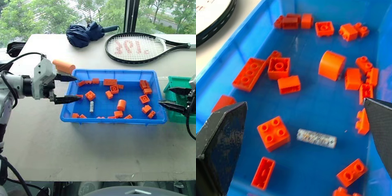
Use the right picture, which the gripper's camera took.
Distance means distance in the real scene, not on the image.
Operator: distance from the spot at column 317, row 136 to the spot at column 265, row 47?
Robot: It comes to 19 cm.
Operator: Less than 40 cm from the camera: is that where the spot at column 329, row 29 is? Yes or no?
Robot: yes
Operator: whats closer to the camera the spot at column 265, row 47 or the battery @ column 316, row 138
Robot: The battery @ column 316, row 138 is nearer.
